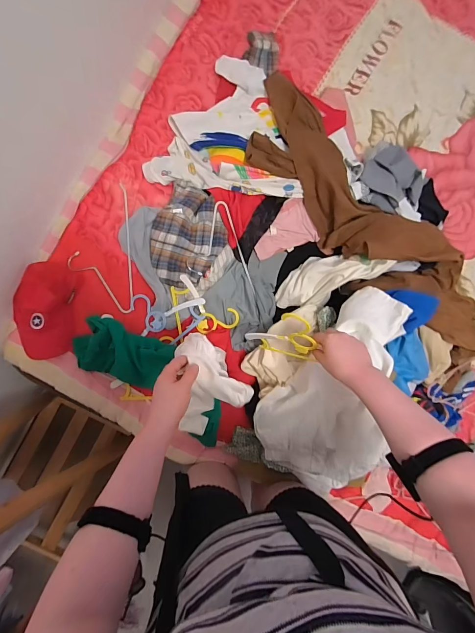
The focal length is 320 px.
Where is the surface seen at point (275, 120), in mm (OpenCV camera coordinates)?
(103, -525, 863)

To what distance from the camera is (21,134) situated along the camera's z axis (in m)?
0.81

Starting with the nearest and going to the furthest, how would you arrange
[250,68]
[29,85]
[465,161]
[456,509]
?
[456,509] → [29,85] → [250,68] → [465,161]

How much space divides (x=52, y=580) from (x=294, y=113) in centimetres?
103.3

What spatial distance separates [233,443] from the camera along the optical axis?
2.817ft

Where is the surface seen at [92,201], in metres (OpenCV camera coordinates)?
(-0.388, -0.309, 0.867)

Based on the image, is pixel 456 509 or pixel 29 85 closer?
pixel 456 509

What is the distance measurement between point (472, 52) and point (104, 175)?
1147 mm

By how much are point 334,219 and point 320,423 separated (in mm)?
506

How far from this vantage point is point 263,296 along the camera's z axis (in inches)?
35.07

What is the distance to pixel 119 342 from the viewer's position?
772 millimetres

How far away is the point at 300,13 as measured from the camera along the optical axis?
948 millimetres

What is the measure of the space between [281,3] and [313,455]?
125.0 cm

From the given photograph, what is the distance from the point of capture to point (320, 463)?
0.73 metres

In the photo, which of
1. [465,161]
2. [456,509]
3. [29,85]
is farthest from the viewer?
[465,161]

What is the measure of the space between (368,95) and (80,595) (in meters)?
1.27

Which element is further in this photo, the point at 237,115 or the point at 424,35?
the point at 424,35

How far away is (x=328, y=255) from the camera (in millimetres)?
899

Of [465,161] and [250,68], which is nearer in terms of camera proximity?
[250,68]

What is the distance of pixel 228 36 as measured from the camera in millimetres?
913

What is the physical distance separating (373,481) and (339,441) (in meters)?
0.29

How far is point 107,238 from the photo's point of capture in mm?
883

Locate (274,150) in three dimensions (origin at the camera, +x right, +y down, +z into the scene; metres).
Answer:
(0.097, -0.427, 0.833)
